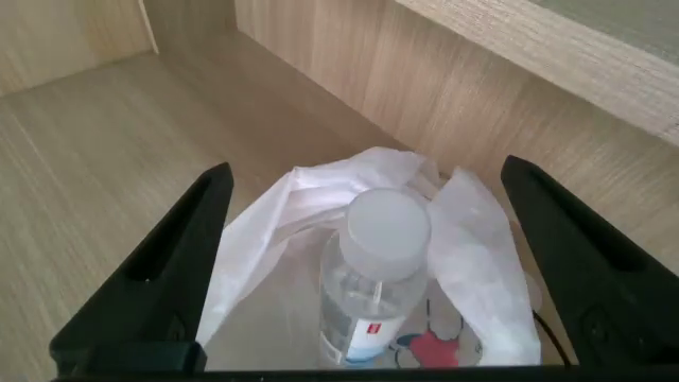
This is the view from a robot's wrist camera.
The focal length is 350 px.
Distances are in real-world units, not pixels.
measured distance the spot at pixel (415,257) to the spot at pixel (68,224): 32 cm
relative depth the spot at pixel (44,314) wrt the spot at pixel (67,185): -7 cm
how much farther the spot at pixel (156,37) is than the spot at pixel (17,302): 23 cm
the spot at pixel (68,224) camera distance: 31 cm
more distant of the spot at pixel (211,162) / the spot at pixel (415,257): the spot at pixel (211,162)
